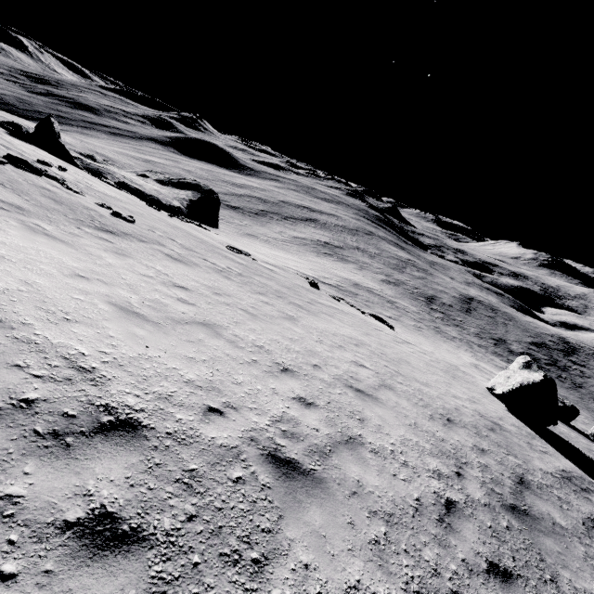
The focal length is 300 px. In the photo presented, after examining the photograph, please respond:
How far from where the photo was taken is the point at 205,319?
24.6ft

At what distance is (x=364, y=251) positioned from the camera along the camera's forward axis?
67.6 m

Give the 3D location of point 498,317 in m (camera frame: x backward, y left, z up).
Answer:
(-56.19, -38.19, -3.95)

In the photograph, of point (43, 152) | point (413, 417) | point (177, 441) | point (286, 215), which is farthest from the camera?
point (286, 215)

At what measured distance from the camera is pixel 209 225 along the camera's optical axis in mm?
43750

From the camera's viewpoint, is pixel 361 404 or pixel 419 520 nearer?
pixel 419 520

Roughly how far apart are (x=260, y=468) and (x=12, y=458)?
262 centimetres

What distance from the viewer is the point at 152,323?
19.8ft

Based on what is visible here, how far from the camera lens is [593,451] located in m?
14.7

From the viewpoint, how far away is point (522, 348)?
45594 mm

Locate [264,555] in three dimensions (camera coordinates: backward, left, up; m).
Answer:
(-3.12, 0.35, -2.72)

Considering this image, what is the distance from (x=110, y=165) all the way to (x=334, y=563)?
59328mm

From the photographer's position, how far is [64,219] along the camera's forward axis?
9.44 meters

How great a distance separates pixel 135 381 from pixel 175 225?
54.1 ft

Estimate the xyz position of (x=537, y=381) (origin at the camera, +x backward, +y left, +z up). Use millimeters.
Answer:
(-13141, -10656, -3757)

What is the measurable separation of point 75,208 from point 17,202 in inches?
89.9

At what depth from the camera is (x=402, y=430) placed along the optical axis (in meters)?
7.38

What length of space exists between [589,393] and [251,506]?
5461 cm

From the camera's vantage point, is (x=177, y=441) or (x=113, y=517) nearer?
(x=113, y=517)

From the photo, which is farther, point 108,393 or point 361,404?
point 361,404

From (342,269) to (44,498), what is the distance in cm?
4403

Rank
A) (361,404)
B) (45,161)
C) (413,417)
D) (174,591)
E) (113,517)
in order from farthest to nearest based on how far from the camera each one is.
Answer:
(45,161) > (413,417) > (361,404) > (113,517) > (174,591)

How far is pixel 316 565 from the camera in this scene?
11.0 feet
